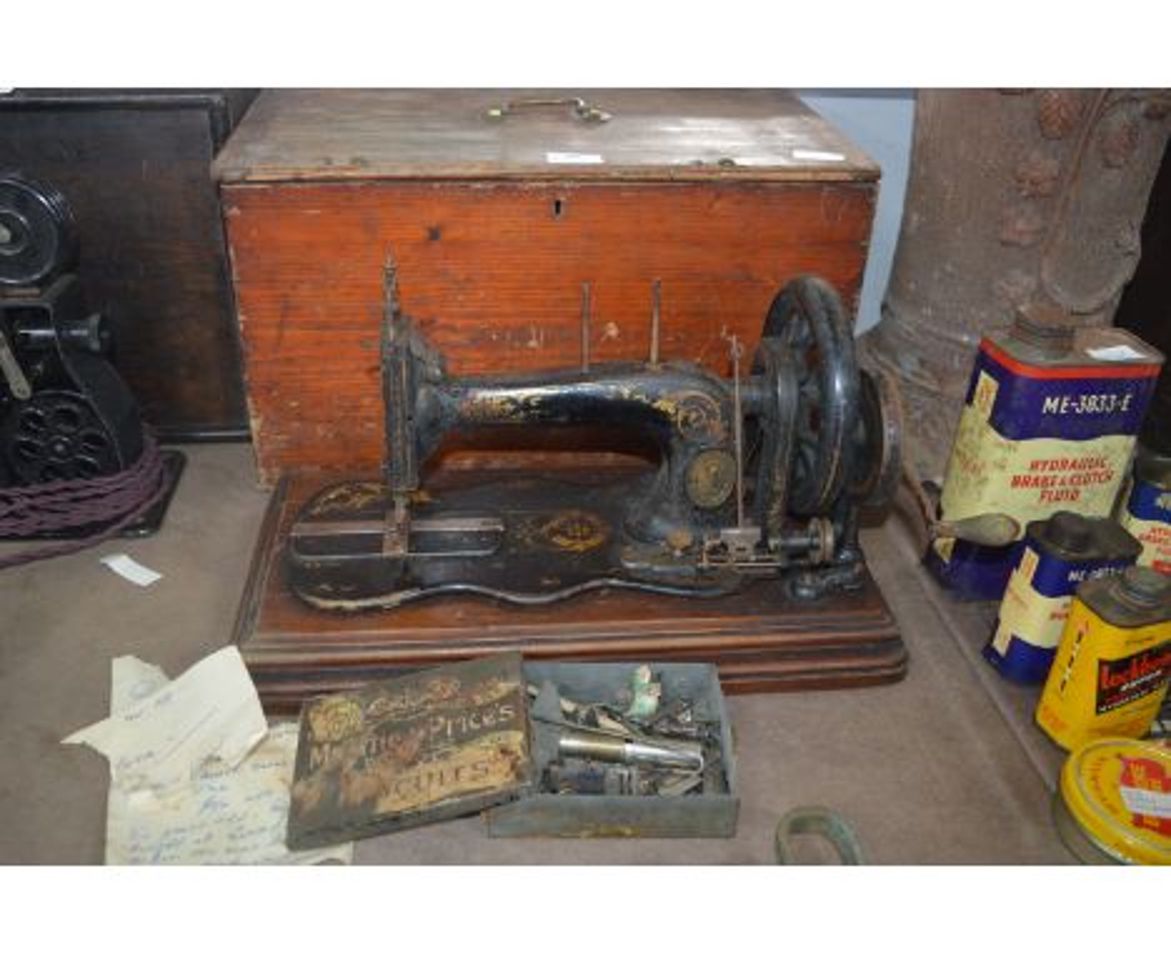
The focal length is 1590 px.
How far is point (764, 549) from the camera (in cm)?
102.6
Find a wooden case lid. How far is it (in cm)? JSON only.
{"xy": [534, 136], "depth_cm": 115.6}
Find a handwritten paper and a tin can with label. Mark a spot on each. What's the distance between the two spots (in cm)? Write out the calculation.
Handwritten paper: at (196, 769), depth ≈ 94.4 cm
Tin can with label: at (1039, 436), depth ≈ 103.4 cm
Difference across the image ≈ 56.3 cm
Depth difference = 103.4 - 94.4 = 9.0 cm
Straight-line distance = √(difference across the image² + depth difference²) = √(56.3² + 9.0²) = 57.0 cm
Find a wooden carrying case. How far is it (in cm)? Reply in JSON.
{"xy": [521, 311], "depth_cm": 113.0}
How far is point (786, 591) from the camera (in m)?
1.034
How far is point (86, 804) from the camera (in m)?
0.931
